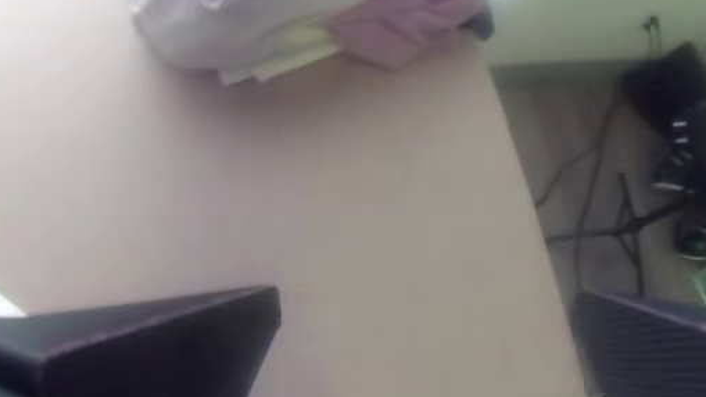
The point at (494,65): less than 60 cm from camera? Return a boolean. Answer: false
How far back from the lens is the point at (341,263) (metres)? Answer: 0.354
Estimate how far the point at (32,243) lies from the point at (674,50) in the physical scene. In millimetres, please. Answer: 1724
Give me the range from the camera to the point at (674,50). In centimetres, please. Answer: 127.8
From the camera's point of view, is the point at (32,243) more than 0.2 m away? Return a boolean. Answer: true
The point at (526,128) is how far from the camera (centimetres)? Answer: 135.2
